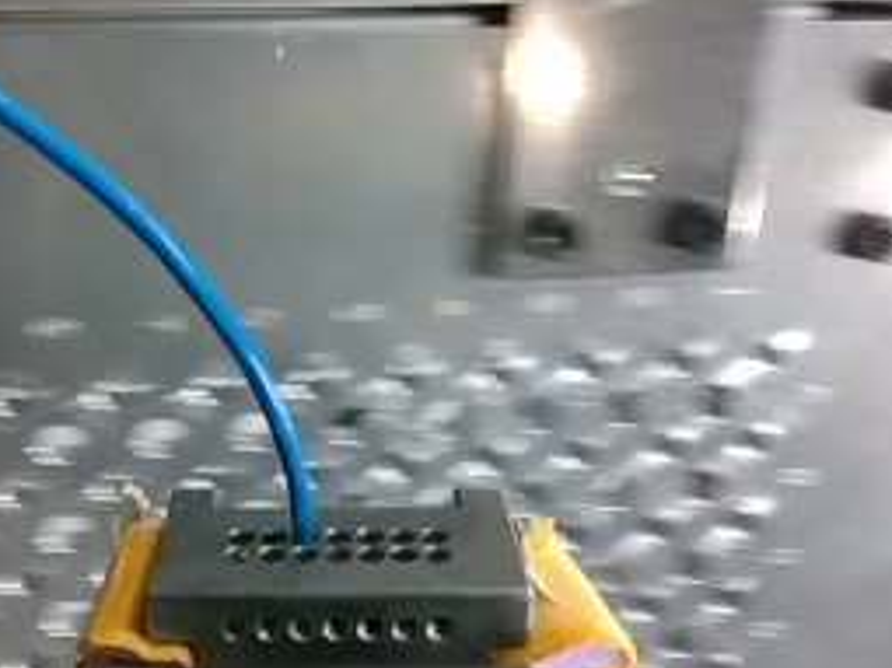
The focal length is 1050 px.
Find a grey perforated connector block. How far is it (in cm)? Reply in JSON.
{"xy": [404, 592], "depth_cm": 11.0}
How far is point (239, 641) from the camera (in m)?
0.113
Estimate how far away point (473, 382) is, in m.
0.221
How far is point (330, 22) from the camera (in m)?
0.193
